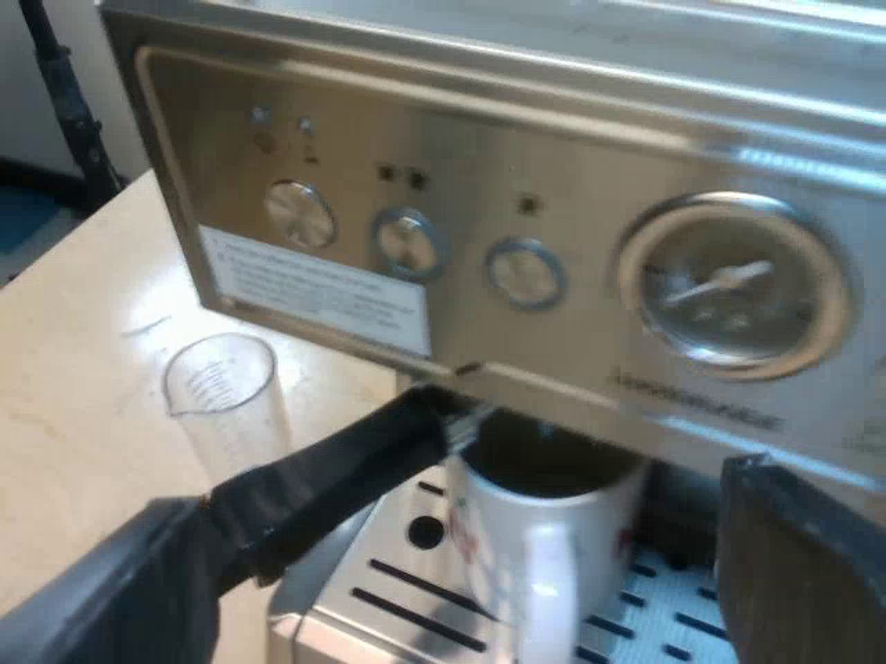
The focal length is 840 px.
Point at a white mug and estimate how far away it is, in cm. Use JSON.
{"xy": [540, 540], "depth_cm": 29.6}
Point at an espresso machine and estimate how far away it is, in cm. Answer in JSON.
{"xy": [554, 166], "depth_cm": 16.9}
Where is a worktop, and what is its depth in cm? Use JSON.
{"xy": [83, 346], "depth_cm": 57.5}
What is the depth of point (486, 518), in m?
0.31
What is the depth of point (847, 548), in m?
0.08
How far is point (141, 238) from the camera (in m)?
0.66
